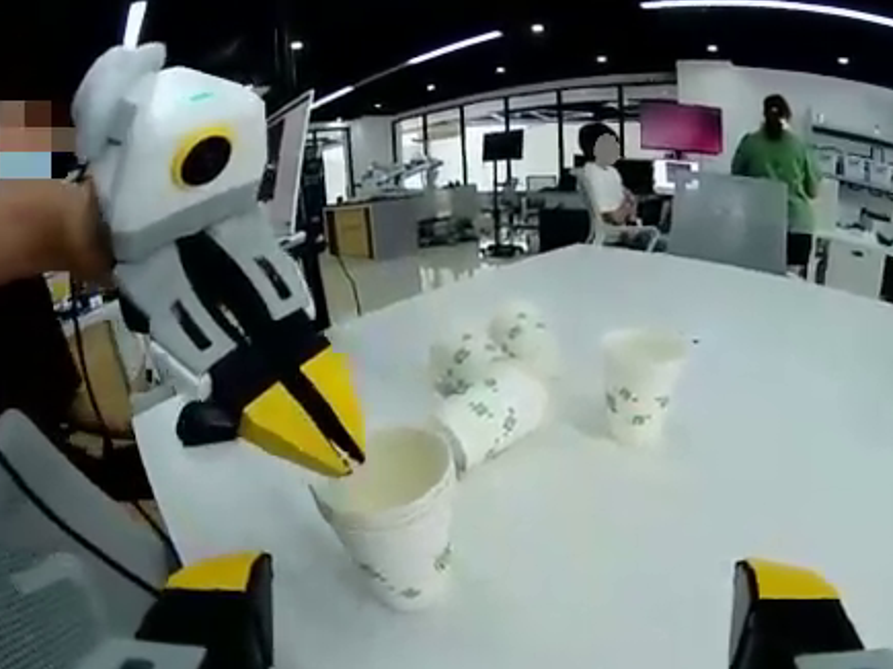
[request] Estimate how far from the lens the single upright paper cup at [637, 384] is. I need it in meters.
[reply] Around 0.330 meters.
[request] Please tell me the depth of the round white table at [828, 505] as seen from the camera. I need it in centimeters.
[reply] Around 25.4 centimeters.
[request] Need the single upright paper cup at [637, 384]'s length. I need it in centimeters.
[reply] Around 10.2 centimeters.
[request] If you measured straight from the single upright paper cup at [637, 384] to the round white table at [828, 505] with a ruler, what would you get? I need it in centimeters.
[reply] Around 19.5 centimeters.
